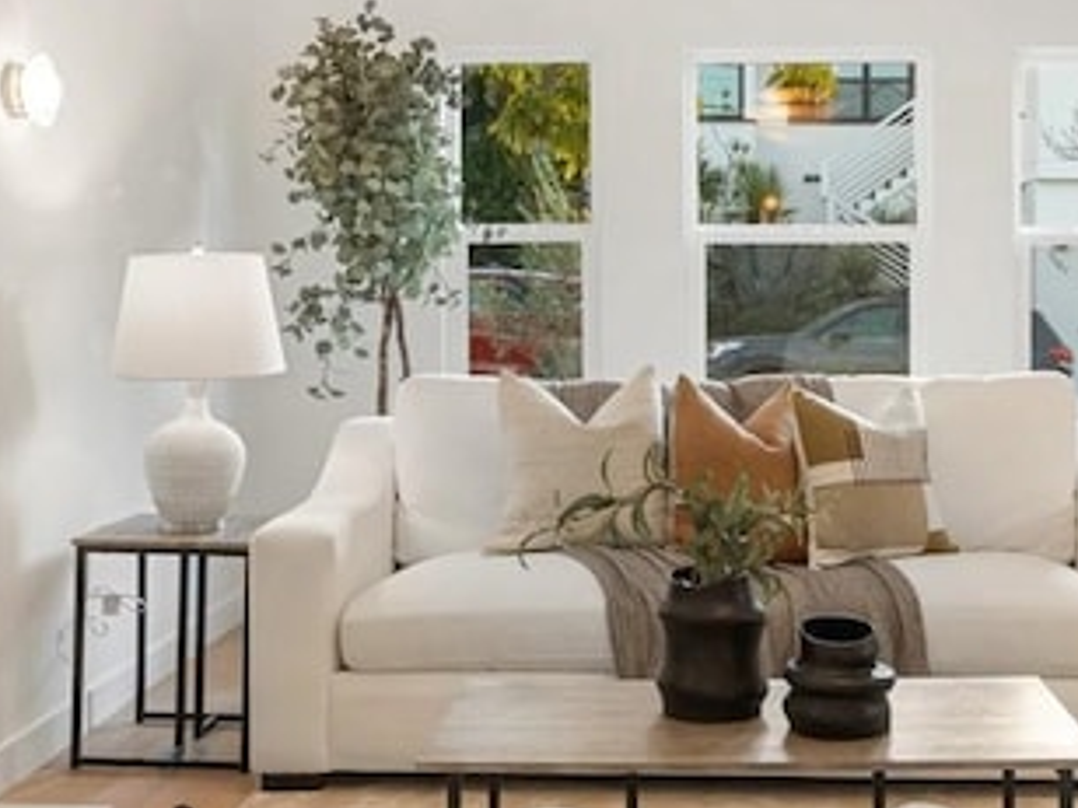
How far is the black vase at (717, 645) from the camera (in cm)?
277.1
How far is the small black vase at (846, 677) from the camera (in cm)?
267.0
